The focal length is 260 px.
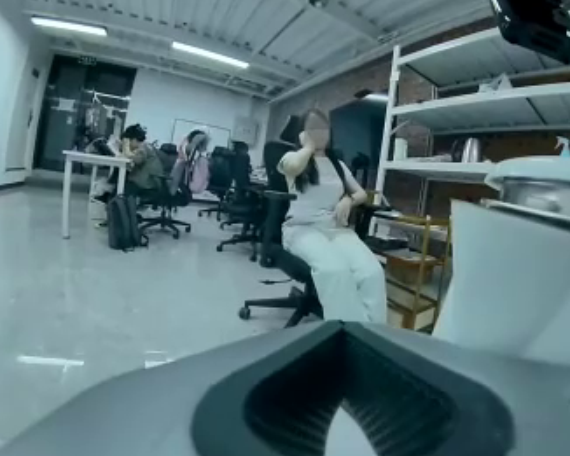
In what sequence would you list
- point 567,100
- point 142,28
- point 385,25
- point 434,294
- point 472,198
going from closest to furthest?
1. point 567,100
2. point 434,294
3. point 472,198
4. point 385,25
5. point 142,28

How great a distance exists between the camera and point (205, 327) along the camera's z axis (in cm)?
130.4

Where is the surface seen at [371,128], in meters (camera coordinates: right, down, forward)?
(0.788, -0.928, 2.242)

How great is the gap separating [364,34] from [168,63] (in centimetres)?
360.0

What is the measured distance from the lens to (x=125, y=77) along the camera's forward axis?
13.872 feet

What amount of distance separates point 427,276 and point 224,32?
13.490 ft

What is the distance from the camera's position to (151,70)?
4.26m

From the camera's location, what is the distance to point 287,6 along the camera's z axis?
2.47m

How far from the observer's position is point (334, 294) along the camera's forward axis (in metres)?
0.99

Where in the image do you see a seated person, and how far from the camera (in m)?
(322, 214), 1.283 m

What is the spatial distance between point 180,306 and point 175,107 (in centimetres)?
428.7

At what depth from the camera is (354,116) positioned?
7.995 ft

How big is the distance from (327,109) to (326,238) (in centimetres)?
299.4

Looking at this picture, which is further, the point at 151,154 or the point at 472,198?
the point at 151,154

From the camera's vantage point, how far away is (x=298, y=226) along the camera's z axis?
127.1 centimetres

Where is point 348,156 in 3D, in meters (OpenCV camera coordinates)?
(0.633, -0.723, 2.537)

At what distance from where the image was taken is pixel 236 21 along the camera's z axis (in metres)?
2.97

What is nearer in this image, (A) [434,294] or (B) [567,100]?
(B) [567,100]
